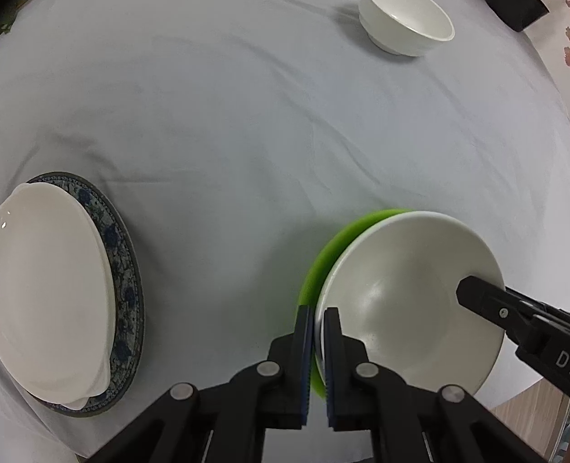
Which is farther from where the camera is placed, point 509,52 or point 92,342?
point 509,52

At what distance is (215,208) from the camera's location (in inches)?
6.91

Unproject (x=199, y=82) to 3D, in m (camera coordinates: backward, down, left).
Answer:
(-0.186, -0.114, 0.068)

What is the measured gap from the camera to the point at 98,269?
0.153m

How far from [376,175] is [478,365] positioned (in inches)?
5.90

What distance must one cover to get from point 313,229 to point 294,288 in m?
0.040

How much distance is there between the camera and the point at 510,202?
0.224 metres

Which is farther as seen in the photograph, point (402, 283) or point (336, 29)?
point (336, 29)

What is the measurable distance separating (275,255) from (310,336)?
3.35 inches

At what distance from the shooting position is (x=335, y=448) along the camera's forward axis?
0.162 metres

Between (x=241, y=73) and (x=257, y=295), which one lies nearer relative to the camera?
(x=257, y=295)

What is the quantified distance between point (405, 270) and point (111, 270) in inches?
7.34

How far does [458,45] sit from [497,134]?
0.139 meters

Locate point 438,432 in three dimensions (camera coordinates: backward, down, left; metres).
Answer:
(-0.051, 0.054, -0.039)

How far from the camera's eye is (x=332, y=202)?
189 mm

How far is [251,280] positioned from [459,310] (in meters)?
0.133

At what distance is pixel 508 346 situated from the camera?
200mm

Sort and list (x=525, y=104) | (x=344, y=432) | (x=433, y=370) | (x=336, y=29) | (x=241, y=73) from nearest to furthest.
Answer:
1. (x=433, y=370)
2. (x=344, y=432)
3. (x=241, y=73)
4. (x=336, y=29)
5. (x=525, y=104)

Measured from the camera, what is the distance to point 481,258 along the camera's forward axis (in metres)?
0.129

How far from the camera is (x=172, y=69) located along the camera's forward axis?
185mm

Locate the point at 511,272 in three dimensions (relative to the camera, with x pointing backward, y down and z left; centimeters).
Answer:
(-21.1, 4.0, -22.6)

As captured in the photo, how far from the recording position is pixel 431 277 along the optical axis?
0.153 metres

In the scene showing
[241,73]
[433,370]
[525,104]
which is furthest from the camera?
[525,104]
